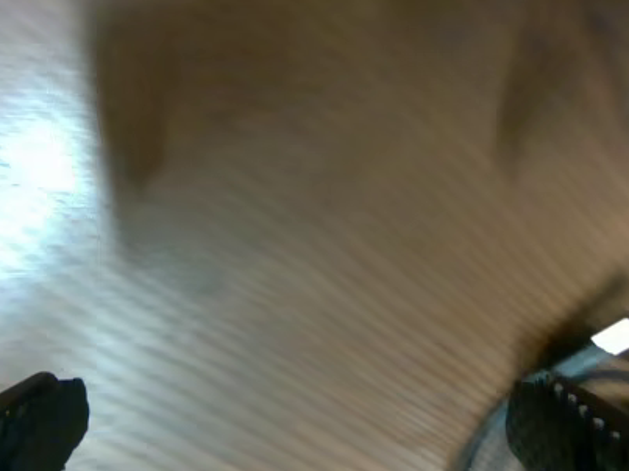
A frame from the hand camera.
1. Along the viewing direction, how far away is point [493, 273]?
157 mm
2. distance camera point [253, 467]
174 mm
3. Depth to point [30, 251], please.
125 mm
